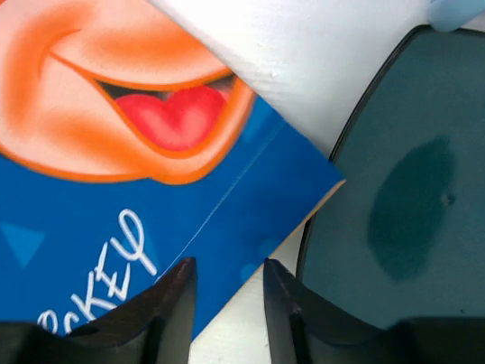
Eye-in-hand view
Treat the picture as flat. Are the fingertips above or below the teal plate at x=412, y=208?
below
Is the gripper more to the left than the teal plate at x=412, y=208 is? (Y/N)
Y
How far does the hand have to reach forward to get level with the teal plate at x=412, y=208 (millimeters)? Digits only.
59
